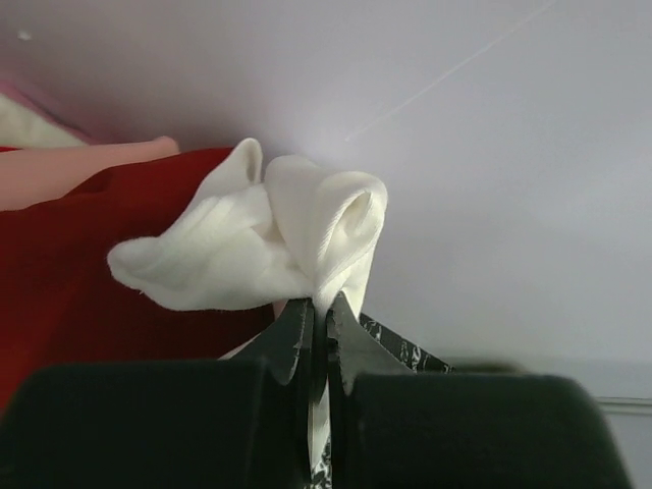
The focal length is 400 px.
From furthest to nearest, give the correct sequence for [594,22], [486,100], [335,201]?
[486,100] > [594,22] > [335,201]

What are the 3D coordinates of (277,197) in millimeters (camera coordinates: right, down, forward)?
(-20, -20, 156)

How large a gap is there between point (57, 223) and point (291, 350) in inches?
6.44

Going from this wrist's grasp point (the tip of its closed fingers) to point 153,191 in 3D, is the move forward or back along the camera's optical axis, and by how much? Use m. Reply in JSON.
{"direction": "forward", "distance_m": 0.082}

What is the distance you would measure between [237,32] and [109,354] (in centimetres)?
20.1

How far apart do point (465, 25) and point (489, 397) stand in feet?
0.780

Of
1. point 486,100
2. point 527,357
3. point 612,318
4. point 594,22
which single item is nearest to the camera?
point 594,22

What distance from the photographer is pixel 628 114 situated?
248mm

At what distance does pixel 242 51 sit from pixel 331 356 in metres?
0.239

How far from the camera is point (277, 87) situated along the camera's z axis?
281 mm

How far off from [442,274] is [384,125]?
0.257 m

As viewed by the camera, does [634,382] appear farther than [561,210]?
Yes

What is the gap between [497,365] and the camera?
80.8cm

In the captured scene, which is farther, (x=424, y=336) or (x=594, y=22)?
(x=424, y=336)

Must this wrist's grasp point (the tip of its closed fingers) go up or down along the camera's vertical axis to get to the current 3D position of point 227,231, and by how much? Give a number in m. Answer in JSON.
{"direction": "up", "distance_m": 0.025}

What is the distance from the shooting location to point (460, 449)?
0.030 m

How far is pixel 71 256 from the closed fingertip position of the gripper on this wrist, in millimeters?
127

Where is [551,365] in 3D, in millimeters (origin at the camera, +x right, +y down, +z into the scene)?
(420, 219, 738)

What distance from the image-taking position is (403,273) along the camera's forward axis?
20.25 inches

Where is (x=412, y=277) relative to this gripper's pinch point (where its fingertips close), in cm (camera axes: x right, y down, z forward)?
(11.2, 1.9, 37.0)

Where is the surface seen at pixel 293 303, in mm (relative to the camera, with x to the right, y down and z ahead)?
(-10, 17, 124)

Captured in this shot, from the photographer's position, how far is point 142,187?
22.8 centimetres

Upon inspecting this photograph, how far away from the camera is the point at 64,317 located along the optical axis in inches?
7.00

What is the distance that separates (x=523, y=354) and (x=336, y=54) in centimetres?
66.3

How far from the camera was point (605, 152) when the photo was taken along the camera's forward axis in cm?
27.7

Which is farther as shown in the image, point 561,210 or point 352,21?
point 561,210

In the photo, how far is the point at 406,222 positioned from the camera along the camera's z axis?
407mm
